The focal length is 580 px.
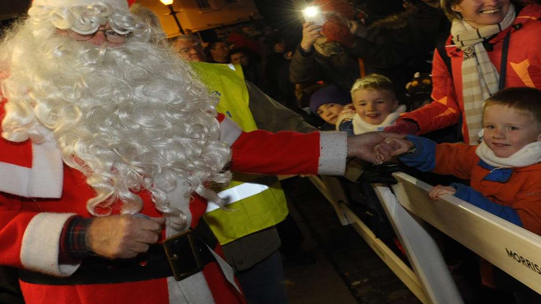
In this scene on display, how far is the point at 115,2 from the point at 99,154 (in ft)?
2.24

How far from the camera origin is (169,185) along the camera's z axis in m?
2.23

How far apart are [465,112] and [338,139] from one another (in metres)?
0.95

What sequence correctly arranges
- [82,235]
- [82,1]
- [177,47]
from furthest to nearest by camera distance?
[177,47]
[82,1]
[82,235]

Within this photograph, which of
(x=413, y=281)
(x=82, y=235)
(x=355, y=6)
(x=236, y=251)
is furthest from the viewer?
(x=355, y=6)

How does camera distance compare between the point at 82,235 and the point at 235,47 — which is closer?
the point at 82,235

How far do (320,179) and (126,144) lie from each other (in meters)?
4.11

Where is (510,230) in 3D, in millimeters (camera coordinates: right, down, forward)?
(729, 239, 1688)

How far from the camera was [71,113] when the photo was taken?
2144 mm

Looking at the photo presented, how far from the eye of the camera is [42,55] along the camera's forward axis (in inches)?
88.3

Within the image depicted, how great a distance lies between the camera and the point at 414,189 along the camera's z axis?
8.46 ft

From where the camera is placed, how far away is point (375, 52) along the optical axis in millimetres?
4560

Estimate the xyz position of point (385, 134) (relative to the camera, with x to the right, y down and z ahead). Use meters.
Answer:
(0.58, -0.09, 2.87)

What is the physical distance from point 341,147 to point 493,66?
102 cm

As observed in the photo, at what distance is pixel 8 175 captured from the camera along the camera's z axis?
2019 mm

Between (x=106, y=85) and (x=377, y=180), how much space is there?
4.42 ft

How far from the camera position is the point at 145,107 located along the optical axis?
232 cm

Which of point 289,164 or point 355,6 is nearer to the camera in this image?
point 289,164

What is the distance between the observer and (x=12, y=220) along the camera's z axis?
76.6 inches

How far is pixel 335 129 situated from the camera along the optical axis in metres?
4.77

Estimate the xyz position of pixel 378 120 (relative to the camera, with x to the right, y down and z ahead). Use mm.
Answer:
(767, -227, 4033)

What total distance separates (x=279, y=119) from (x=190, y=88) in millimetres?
770

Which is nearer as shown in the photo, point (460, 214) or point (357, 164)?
point (460, 214)
